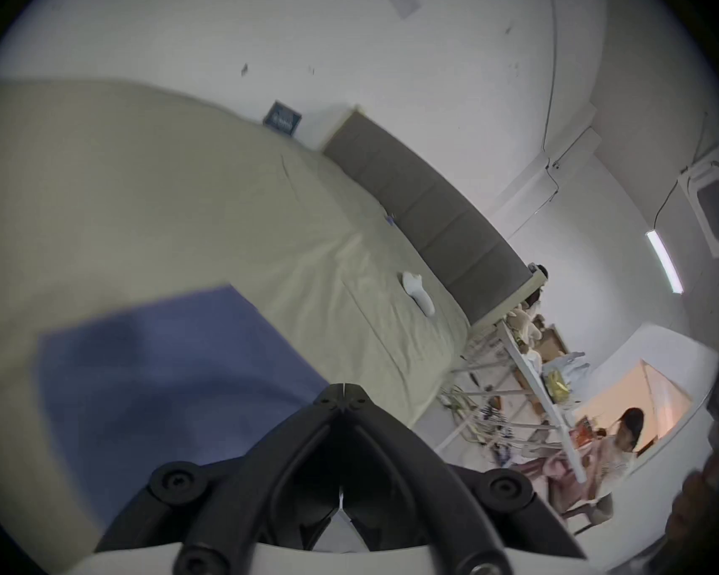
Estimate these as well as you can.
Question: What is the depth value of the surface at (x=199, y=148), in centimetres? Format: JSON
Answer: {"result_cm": 36.3}

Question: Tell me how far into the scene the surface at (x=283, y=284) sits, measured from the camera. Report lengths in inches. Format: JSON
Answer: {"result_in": 12.3}

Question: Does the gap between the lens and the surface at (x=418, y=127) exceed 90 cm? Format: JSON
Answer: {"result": true}

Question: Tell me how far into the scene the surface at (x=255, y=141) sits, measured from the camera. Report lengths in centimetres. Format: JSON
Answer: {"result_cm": 60.9}

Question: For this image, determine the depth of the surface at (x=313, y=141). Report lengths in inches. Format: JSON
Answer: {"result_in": 44.8}

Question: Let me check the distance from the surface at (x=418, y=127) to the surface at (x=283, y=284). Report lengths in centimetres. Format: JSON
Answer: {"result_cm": 171.0}

